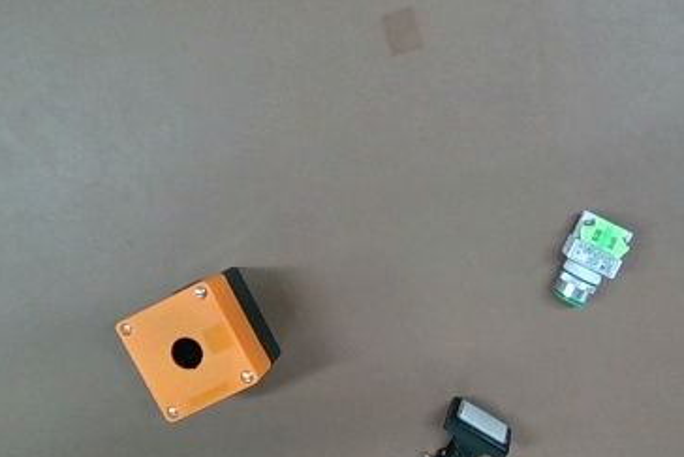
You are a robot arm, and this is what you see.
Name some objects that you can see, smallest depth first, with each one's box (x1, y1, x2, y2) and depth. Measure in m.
1. orange box: [117, 269, 280, 423]; 0.479 m
2. green and gray connector: [554, 211, 633, 307]; 0.503 m

